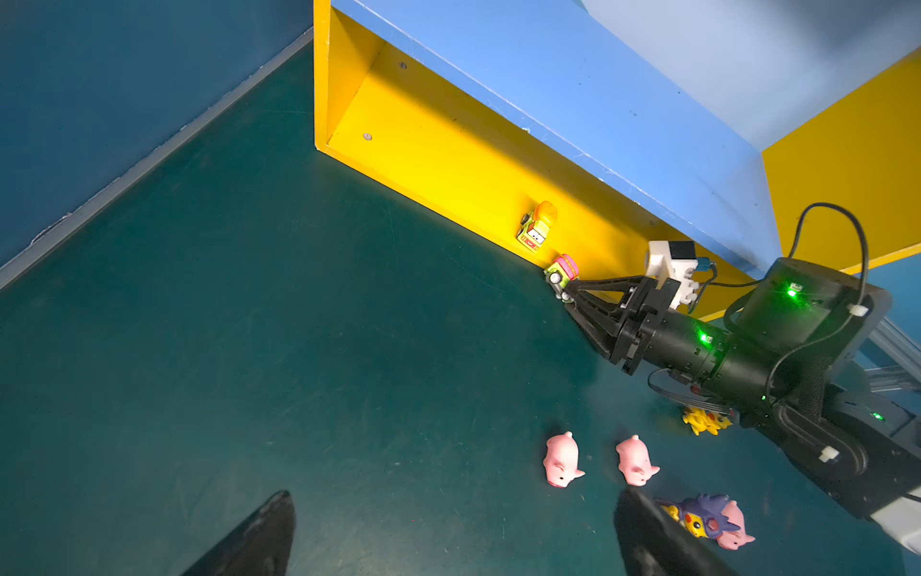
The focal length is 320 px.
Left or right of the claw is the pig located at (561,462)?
Confirmed: right.
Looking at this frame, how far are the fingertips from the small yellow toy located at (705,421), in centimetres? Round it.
Around 45 centimetres, I'd say.
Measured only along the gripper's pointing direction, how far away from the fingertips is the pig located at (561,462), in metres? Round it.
About 0.15 metres.
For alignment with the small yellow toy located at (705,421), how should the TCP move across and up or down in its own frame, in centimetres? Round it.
It's 32 centimetres to the right and 21 centimetres down in the gripper's frame.
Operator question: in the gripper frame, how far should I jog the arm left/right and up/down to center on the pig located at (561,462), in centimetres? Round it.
To center the pig located at (561,462) on the tool axis, the gripper moves 10 centimetres to the right and 17 centimetres down.
